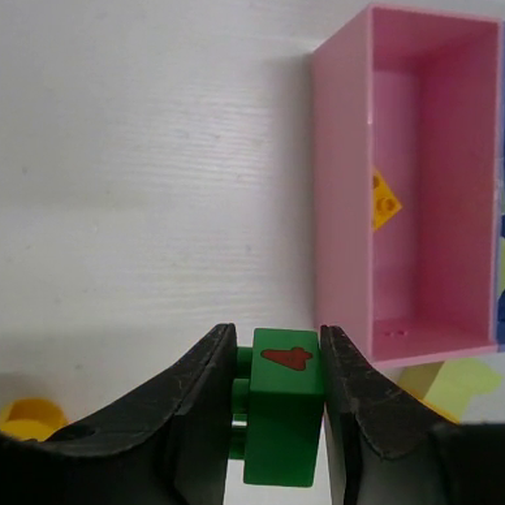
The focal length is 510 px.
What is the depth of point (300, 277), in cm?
30.5
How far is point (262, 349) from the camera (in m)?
0.14
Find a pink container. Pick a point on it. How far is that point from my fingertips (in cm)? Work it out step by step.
Where the fingertips would meet: at (276, 337), depth ≈ 14.9 cm
Pink container: at (406, 80), depth ≈ 30.8 cm
Ahead = object depth − fingertip depth = 30.8 − 14.9 = 15.9 cm
Right of the fingertips ≈ 7.3 cm
Down from the fingertips ≈ -13.9 cm
Distance = √(ahead² + right² + down²) = √(15.9² + 7.3² + (-13.9)²) = 22.3 cm
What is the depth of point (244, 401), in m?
0.12
